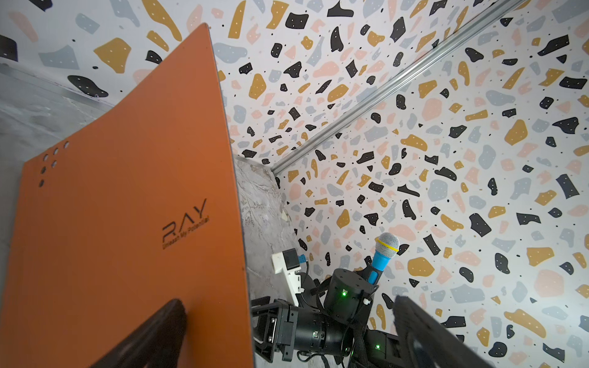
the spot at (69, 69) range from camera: 12.1 in
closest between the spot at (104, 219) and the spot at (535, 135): the spot at (104, 219)
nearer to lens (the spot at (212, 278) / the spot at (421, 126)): the spot at (212, 278)
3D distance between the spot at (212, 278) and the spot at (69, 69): 16.5 in
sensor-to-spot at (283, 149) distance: 28.9 in
